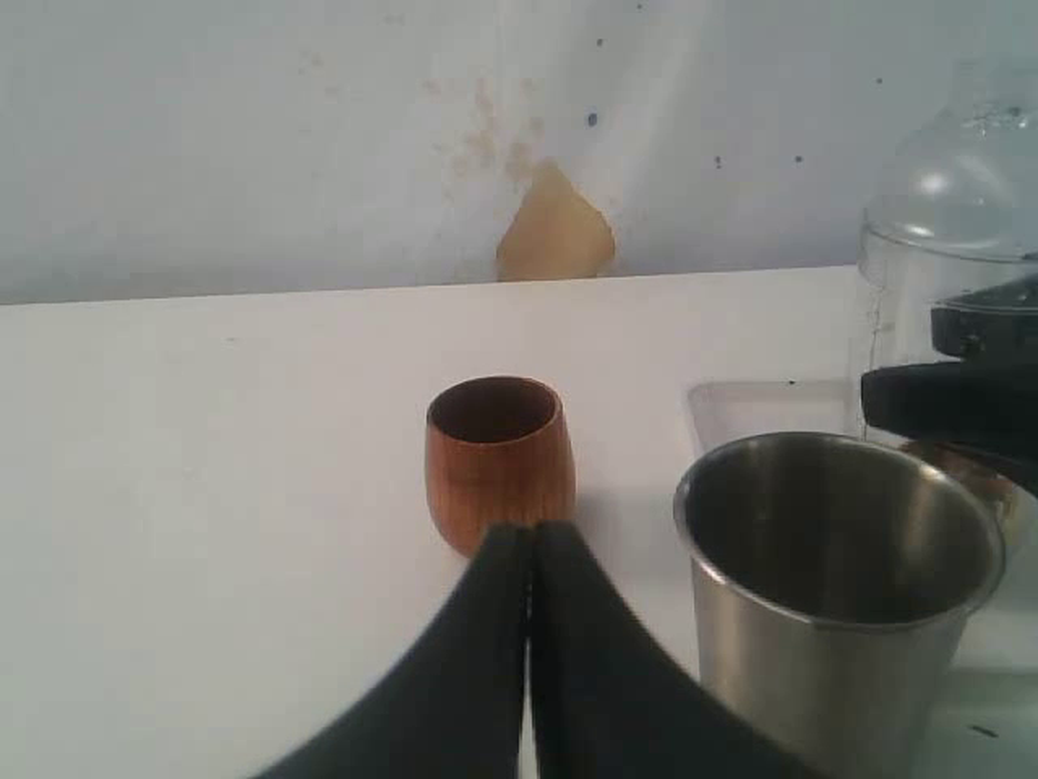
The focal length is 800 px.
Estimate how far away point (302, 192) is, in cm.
69.5
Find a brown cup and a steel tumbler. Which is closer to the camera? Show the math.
Brown cup: at (497, 473), depth ≈ 35.7 cm
Steel tumbler: at (834, 651), depth ≈ 22.9 cm
Comparison: 22.9 < 35.7
Answer: steel tumbler
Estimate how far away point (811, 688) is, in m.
0.24
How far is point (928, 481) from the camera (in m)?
0.27
